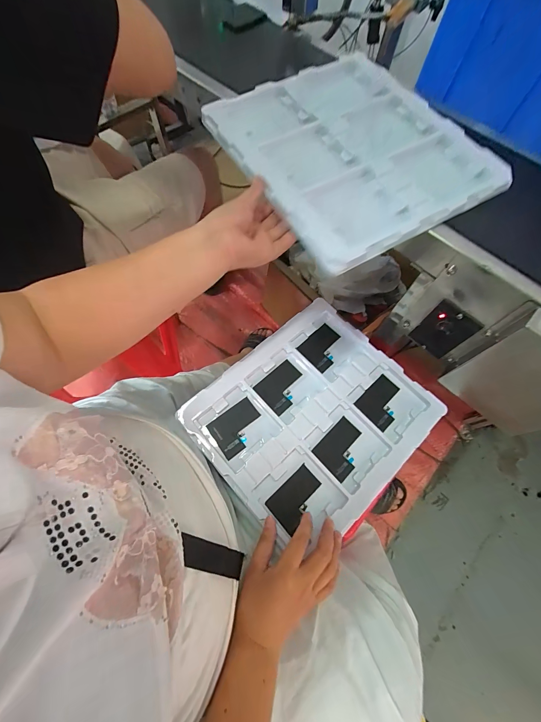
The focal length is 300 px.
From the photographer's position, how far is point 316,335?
1.681 feet

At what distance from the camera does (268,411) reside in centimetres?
45.7

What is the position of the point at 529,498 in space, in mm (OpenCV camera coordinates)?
(827, 438, 945)

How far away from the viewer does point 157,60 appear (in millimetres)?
394

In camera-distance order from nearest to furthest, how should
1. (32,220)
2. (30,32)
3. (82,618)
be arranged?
(82,618) → (30,32) → (32,220)

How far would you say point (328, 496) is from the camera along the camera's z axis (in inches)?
16.29

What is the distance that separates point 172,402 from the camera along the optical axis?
491 mm

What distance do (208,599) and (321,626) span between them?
166 millimetres

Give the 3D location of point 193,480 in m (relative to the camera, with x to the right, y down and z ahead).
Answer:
(-0.089, 0.137, 0.340)

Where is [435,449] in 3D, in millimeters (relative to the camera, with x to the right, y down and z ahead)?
(538, 290, 968)

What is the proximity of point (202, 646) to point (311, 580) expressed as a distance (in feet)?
0.40

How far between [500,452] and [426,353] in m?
0.41

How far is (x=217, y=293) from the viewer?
3.898ft

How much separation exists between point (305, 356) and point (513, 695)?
41.33 inches

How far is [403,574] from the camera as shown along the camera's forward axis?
86.0 centimetres

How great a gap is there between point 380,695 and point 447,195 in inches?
22.42

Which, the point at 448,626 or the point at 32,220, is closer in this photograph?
the point at 32,220

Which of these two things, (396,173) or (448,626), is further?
(448,626)

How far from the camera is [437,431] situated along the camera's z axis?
3.240ft

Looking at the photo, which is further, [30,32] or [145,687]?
[30,32]

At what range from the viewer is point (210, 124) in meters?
0.40

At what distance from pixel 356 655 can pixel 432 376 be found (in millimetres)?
905

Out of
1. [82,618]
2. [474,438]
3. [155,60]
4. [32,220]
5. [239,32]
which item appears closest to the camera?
[82,618]
